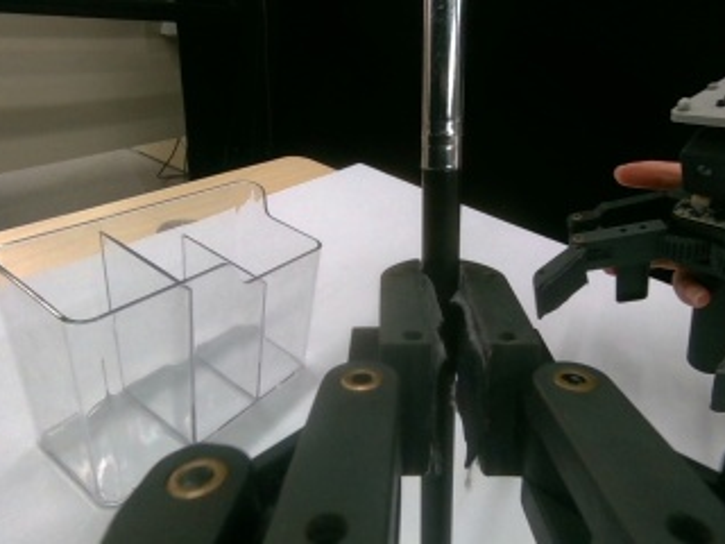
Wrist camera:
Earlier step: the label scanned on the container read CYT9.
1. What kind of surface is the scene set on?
It is a light wooden table mostly covered by a white sheet.
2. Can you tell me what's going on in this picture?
A dark gripper holds an upright black and silver rod-like object near a clear divided container, while a hand and another gripper-like device are visible on the right.
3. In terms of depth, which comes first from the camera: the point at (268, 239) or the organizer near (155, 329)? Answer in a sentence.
When the point at (268, 239) and the organizer near (155, 329) are compared by distance to the camera, the closer is the organizer near (155, 329).
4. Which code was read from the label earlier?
The label read CYT9.
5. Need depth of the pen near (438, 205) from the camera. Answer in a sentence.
Seen from the camera, the pen near (438, 205) lies at a depth of 94 mm.
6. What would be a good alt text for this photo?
A black gripper grasps a slim black and silver object beside a clear compartmented container.
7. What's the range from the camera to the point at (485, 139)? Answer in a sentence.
The point at (485, 139) lies at roughly 1095 mm from the camera.
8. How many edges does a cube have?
Twelve edges
